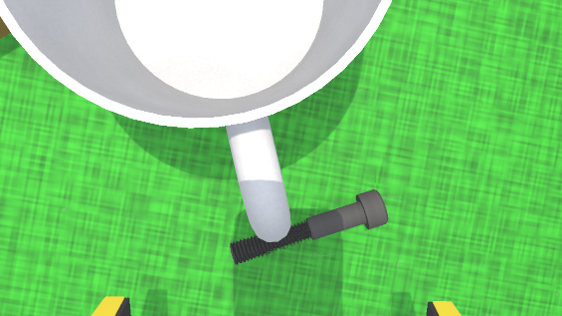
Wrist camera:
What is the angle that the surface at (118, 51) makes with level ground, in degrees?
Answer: 80 deg
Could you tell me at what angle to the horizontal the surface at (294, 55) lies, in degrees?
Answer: 0 deg
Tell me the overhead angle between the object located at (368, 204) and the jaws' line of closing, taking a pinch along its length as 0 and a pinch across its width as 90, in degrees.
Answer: 18 deg
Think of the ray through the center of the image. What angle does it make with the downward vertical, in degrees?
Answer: 7 deg
